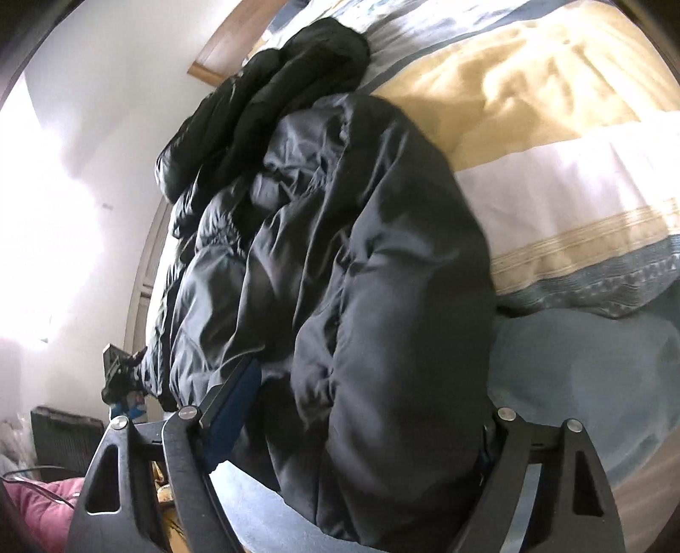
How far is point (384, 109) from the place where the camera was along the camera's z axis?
0.141 metres

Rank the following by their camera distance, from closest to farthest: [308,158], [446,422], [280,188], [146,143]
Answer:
1. [446,422]
2. [308,158]
3. [280,188]
4. [146,143]

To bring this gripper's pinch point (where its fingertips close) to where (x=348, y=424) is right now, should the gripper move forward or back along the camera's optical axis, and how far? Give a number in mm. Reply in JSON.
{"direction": "back", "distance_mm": 50}

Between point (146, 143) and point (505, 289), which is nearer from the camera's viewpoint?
point (505, 289)

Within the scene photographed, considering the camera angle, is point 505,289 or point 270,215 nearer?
point 505,289

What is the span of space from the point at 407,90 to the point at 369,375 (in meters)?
0.262

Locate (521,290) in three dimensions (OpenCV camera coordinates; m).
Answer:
(0.099, 0.001, 0.125)

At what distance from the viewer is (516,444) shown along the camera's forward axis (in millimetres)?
55

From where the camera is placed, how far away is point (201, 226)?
28.2 centimetres

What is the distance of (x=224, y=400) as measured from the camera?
0.277ft

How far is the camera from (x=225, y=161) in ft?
0.864

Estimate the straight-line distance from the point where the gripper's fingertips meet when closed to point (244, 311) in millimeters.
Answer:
75

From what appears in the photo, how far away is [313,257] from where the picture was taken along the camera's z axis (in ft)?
0.462

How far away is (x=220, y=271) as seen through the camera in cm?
22.5

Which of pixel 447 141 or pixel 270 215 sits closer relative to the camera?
pixel 447 141

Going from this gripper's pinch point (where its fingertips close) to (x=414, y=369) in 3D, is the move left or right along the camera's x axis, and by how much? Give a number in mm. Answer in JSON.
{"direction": "right", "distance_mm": 19}

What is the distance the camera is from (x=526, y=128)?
127 mm

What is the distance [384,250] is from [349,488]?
9.0 centimetres

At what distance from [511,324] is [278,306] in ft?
0.447

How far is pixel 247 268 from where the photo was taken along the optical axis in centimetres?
17.3

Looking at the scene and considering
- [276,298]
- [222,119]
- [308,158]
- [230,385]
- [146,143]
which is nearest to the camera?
[230,385]

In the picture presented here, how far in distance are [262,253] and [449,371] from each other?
0.140m

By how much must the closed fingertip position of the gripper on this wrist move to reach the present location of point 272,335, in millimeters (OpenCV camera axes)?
(-46, -9, 23)

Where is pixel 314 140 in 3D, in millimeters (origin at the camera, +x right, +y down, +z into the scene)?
(-25, -113, 176)

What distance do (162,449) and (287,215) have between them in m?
0.147

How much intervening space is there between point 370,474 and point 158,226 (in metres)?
1.901

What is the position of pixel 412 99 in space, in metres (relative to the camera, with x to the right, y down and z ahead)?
(0.061, -0.179, 0.194)
